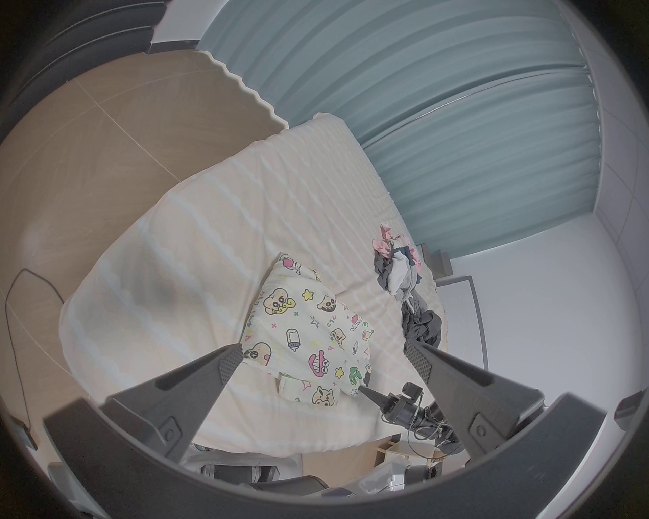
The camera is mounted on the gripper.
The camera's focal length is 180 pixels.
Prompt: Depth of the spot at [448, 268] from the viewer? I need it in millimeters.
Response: 1845 mm

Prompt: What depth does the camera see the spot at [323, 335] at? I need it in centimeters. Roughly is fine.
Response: 32 cm

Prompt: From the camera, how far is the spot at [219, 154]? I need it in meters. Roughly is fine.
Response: 0.74 m

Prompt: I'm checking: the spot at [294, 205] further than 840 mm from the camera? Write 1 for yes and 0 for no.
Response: 0

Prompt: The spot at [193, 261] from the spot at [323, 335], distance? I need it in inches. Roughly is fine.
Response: 10 in

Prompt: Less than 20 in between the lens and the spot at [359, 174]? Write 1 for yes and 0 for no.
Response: 0

